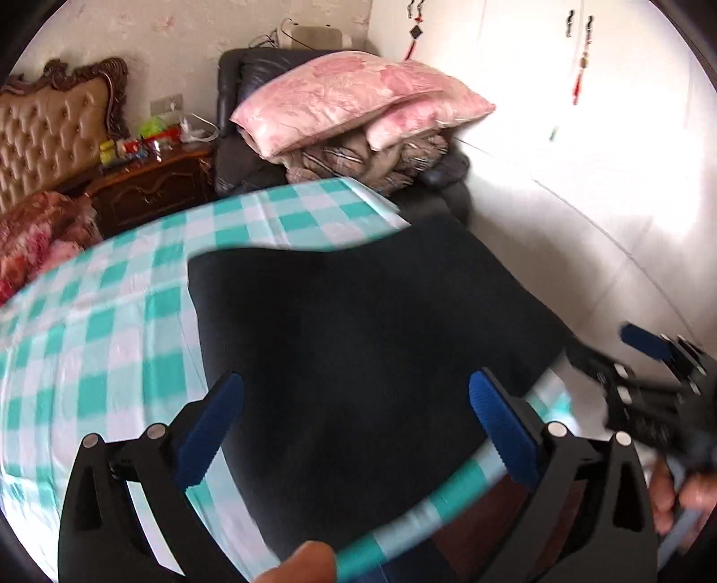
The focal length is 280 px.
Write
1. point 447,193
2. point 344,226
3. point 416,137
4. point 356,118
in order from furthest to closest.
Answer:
point 447,193 → point 416,137 → point 356,118 → point 344,226

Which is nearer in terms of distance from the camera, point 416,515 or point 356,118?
point 416,515

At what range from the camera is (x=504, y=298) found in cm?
29.9

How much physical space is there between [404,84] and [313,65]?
12.44 inches

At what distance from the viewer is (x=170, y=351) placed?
9.51 inches

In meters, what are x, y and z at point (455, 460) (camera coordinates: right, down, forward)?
(0.077, 0.130, 0.180)

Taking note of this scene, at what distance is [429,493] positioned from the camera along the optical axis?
0.162 m

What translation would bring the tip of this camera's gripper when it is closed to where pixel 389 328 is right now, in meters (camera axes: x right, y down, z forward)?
(0.030, -0.004, 0.128)

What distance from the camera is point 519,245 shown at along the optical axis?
90.3 cm

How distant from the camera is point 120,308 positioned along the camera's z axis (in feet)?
0.874

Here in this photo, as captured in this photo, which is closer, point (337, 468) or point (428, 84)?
point (337, 468)

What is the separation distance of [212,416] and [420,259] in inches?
11.52

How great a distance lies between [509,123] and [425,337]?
3.087 ft

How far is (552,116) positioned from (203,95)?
1457mm

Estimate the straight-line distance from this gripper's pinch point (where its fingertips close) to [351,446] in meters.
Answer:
0.096

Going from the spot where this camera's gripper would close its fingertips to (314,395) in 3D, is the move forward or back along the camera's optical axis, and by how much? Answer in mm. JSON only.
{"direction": "forward", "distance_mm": 76}

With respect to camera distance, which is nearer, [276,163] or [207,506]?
[207,506]

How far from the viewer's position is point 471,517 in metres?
0.160

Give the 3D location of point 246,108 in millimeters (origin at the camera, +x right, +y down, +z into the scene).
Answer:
(-379, -633, 727)

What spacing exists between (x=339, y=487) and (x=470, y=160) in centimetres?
113.7

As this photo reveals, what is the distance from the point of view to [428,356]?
0.241 metres

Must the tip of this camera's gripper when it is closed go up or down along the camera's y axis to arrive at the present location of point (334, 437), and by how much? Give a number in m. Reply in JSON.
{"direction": "down", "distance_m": 0.073}

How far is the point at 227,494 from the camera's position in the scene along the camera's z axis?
0.528ft

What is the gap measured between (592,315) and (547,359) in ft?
2.448

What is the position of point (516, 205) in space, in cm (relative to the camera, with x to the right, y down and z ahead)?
(57.8, -32.8, 85.7)

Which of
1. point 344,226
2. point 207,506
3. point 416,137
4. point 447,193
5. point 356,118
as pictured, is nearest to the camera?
point 207,506

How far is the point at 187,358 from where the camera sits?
0.789 ft
